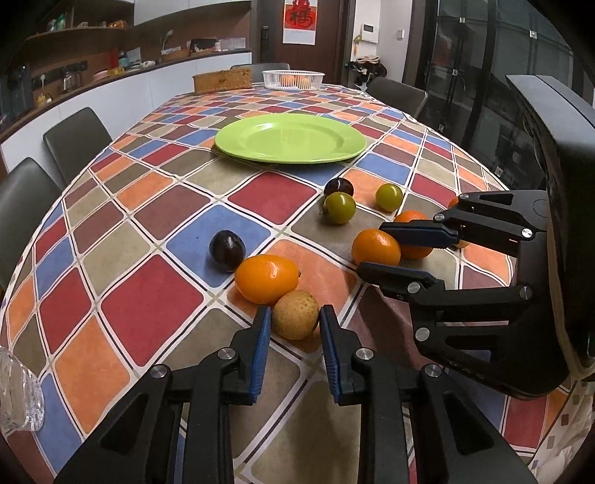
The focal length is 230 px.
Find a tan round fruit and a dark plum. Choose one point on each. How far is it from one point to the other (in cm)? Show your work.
Tan round fruit: pixel (295, 315), depth ≈ 11.6 cm
Dark plum: pixel (227, 249), depth ≈ 14.6 cm
Offset across the image ≈ 5.7 cm
Depth offset = 14.6 − 11.6 = 3.0 cm
Total distance = √(offset across the image² + depth offset²) = √(5.7² + 3.0²) = 6.4 cm
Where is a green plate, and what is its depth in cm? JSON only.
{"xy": [290, 139], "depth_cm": 31.7}
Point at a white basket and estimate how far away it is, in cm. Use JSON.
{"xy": [293, 79], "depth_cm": 68.1}
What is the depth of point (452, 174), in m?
0.310
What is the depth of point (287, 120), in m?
0.362
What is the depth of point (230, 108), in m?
0.498
